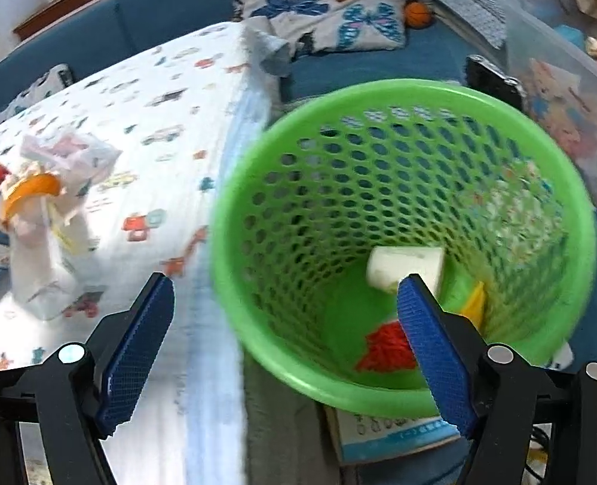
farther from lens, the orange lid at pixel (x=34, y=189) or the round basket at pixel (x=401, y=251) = round basket
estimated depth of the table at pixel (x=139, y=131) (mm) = 385
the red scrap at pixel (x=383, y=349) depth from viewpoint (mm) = 388
